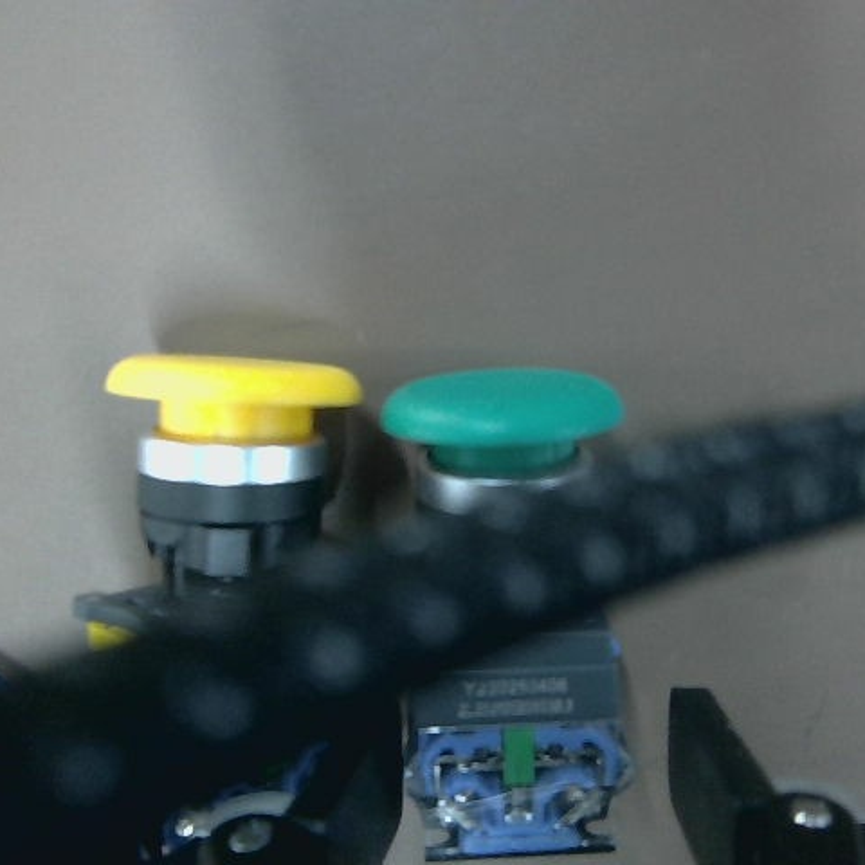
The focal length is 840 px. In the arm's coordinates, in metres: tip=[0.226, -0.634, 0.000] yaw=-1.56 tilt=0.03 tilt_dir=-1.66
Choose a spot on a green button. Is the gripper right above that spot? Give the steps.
Green button: at (487, 422)
Spot straight below the gripper: (524, 735)
Offset right in the picture ≈ -0.006 m
Offset up in the picture ≈ 0.063 m
Picture right, in the arm's axes = (cos(yaw), sin(yaw)) = (cos(-1.56), sin(-1.56)) = (0.011, -1.000)
Picture up, in the arm's axes = (-sin(yaw), cos(yaw)) = (1.000, 0.011)
Move = offset right × picture right + offset up × picture up = -0.006 × (0.011, -1.000) + 0.063 × (1.000, 0.011) = (0.063, 0.007) m
Goal = tip + move = (0.226, -0.634) + (0.063, 0.007) = (0.289, -0.627) m
Distance to move = √(0.063² + 0.007²) = 0.063 m
Lined up (within 0.02 m)? 0.063 ≥ 0.02, so no
